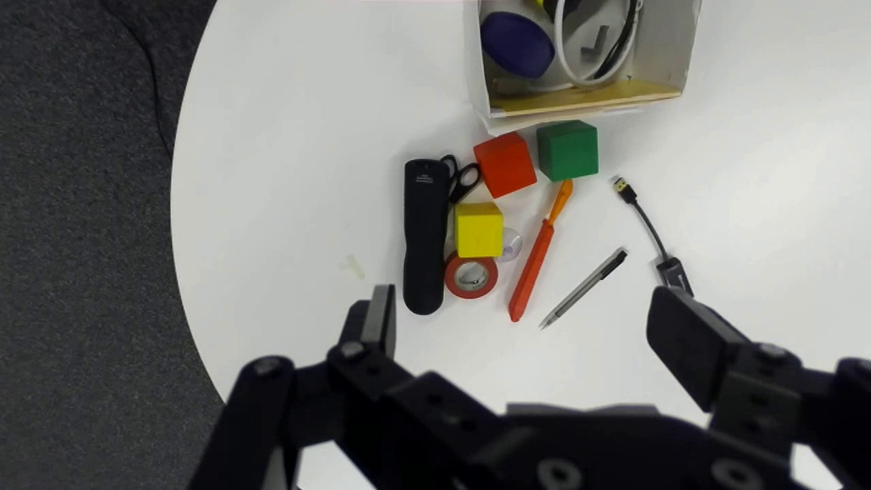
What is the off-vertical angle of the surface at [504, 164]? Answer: About 89°.
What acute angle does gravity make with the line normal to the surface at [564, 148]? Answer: About 3°.
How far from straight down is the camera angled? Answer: About 24°.
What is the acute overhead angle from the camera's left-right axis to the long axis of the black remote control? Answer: About 87°.
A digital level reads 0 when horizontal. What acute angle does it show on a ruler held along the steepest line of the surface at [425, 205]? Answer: About 8°.
